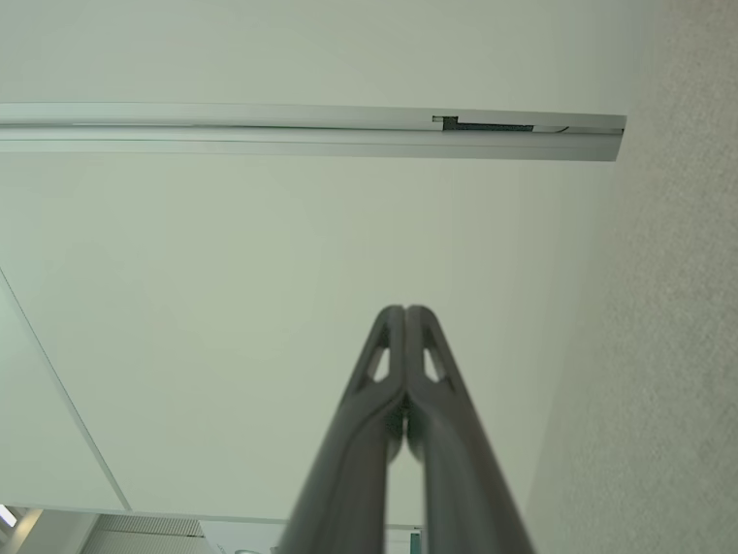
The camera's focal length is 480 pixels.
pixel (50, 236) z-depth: 32.5 inches
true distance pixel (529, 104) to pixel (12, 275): 35.8 inches
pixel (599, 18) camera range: 21.9 inches
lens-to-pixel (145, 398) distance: 40.6 inches
